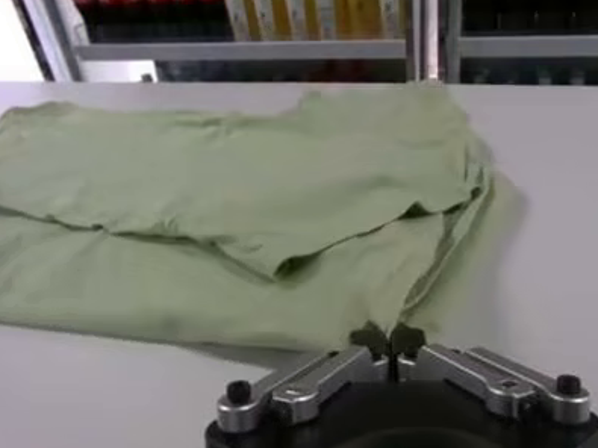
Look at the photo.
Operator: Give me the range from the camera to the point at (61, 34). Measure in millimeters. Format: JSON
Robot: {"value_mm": 2181}
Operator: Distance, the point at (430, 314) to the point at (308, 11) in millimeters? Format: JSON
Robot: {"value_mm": 994}
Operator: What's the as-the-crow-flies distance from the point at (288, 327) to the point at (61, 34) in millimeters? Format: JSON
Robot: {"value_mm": 2273}
